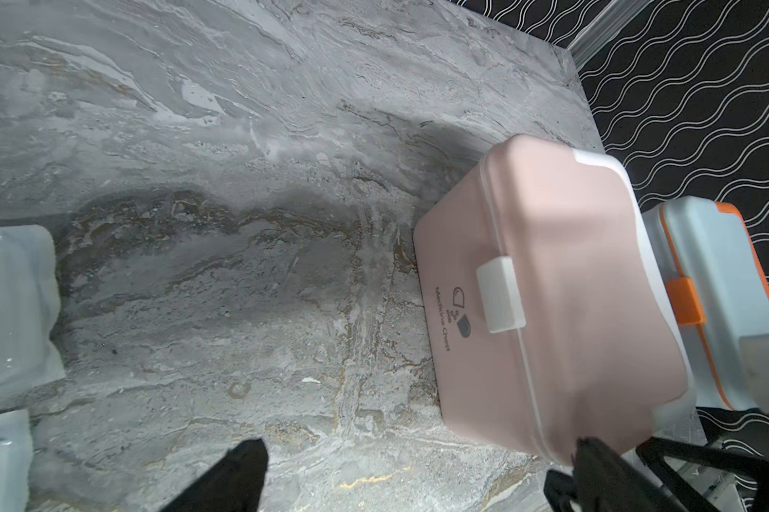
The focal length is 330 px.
Q1. which way to nudge the arm for the white latch, left or right
A1. right

Q2. Depth reading at the white latch?
A2. 22.1 cm

